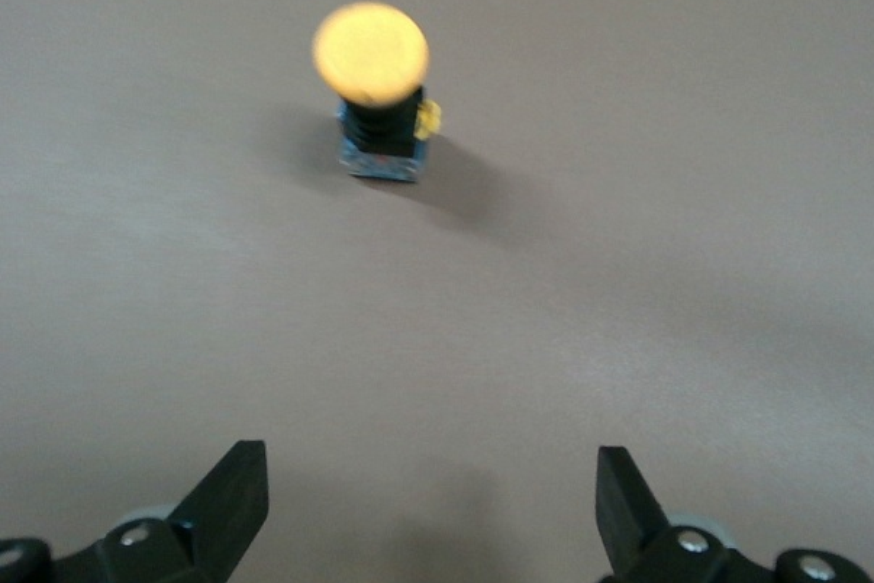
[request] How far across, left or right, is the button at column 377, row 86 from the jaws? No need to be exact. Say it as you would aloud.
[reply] Left: twenty millimetres.
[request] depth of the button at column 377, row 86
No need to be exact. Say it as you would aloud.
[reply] One hundred eighty-seven millimetres.
